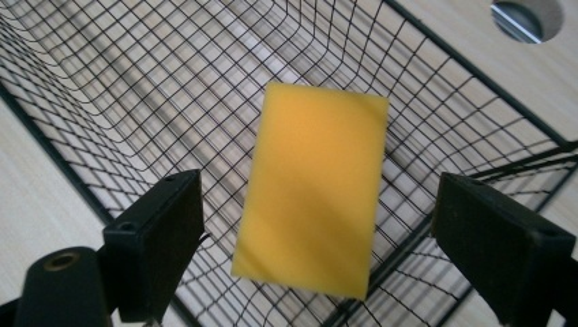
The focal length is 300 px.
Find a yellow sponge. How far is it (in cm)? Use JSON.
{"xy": [306, 232], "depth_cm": 14.9}
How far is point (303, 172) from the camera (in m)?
0.157
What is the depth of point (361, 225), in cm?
14.9
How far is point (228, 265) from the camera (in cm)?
18.1
